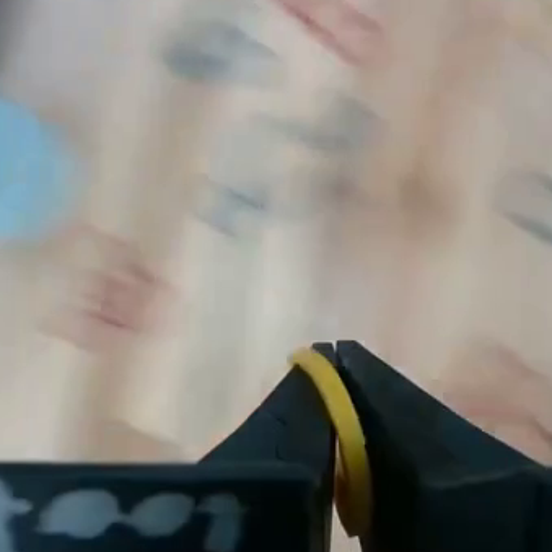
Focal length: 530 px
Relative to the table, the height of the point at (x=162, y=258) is 0.0 centimeters.
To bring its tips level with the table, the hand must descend 20.3 centimeters.
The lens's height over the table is 31.2 centimeters.
